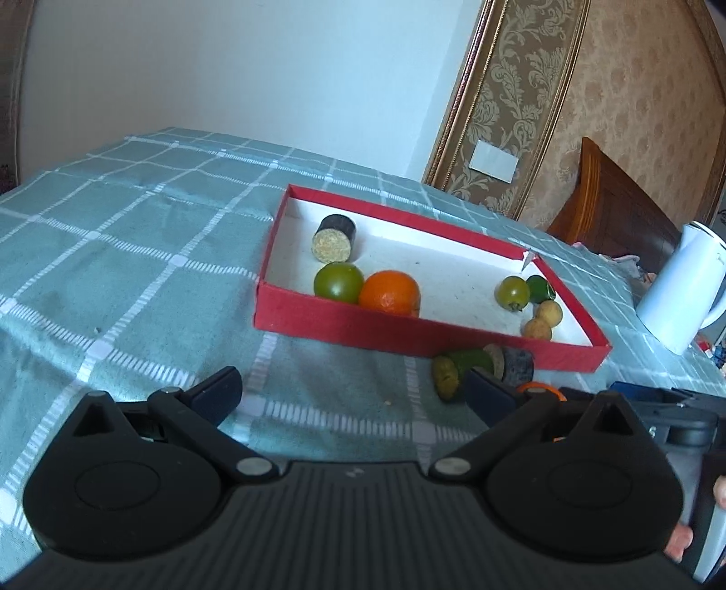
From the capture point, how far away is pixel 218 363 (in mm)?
167

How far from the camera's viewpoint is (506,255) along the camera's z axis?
398 millimetres

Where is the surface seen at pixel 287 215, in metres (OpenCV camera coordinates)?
(-0.068, -0.073, 0.340)

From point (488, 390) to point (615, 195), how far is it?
1.469 meters

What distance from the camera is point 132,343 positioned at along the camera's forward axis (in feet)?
0.510

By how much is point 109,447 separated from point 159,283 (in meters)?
0.172

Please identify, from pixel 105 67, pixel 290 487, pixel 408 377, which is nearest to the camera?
pixel 290 487

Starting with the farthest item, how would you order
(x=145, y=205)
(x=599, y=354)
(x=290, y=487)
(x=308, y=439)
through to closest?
1. (x=145, y=205)
2. (x=599, y=354)
3. (x=308, y=439)
4. (x=290, y=487)

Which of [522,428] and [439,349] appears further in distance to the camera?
[439,349]

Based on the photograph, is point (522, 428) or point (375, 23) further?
point (375, 23)

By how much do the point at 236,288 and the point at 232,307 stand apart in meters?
0.020

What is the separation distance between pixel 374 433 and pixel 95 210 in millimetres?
312

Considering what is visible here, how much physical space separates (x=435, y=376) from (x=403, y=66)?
87.1 cm

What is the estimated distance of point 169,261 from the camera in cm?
22.7

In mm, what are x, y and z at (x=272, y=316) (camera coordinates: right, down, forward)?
(-47, 17, 191)

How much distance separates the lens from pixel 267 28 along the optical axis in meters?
0.638

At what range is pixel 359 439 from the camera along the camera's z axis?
15.5 centimetres

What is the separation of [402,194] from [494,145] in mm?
515

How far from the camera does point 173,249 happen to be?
0.792 feet

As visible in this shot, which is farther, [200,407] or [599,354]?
[599,354]

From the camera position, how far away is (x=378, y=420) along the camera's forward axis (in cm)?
16.7

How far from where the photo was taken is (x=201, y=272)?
9.02 inches

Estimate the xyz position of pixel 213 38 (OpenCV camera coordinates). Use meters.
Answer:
(-0.348, -0.617, 0.620)
